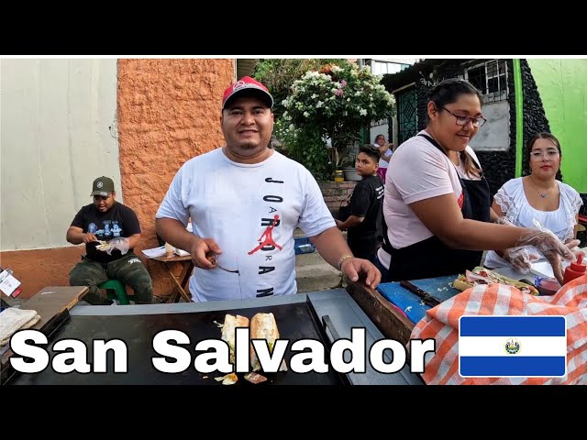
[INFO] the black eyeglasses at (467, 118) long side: 16 cm
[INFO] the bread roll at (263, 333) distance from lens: 119 cm
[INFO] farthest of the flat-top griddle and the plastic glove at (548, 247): the plastic glove
